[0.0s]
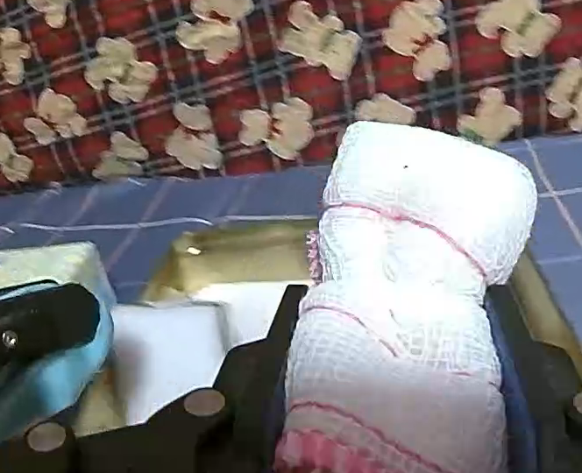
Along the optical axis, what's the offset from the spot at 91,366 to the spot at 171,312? Looks like 66 mm.
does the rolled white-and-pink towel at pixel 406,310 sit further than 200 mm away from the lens no
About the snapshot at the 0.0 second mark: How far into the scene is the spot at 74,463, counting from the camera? Looks like 74 mm.
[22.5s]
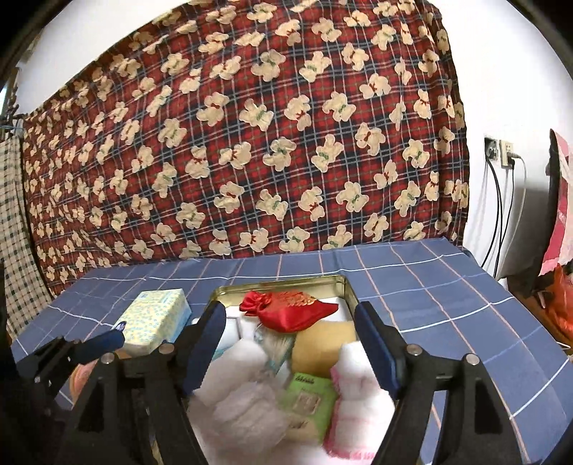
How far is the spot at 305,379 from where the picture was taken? The spot at 305,379 sits about 179 mm away.
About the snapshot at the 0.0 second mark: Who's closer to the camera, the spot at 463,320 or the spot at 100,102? Should be the spot at 463,320.
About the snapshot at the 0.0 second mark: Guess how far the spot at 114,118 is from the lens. 530 mm, roughly.
